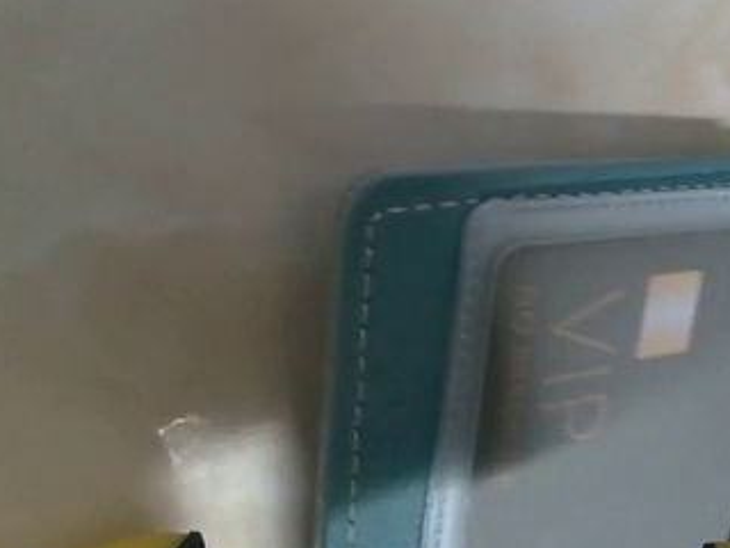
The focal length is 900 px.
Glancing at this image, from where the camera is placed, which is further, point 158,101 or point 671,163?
point 671,163

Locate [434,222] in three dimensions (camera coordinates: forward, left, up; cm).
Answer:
(9.0, -0.7, 0.5)

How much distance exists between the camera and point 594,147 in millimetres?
107

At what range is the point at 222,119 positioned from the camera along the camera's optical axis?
0.294 feet

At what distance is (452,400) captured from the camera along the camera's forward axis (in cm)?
9.9

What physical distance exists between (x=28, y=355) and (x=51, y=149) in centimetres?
2.0

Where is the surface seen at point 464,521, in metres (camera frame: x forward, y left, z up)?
(0.105, -0.012, -0.029)

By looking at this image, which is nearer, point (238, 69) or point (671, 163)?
point (238, 69)

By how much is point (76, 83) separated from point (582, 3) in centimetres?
5.5

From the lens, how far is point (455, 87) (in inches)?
3.85

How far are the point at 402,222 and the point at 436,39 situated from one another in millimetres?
21

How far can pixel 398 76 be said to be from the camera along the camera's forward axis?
95mm

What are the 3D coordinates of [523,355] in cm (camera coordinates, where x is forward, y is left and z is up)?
(10.1, -1.8, -0.9)

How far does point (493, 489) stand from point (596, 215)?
34mm

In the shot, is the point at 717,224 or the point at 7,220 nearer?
the point at 7,220

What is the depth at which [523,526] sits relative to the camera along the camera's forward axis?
109 millimetres

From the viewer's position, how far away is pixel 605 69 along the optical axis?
4.10 inches

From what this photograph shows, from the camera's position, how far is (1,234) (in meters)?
0.086

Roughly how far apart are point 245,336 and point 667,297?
5.0cm

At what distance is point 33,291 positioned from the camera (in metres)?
0.089
